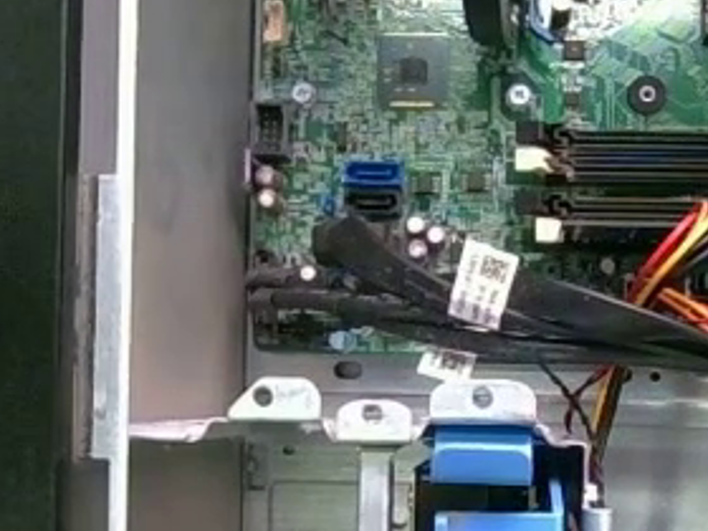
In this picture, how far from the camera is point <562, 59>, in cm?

31.0 cm.

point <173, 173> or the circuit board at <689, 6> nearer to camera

Point <173, 173>.

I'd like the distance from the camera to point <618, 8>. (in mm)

310 mm.

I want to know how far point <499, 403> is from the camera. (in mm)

161 mm.

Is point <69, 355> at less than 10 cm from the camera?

No.

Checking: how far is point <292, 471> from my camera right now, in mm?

318 mm.

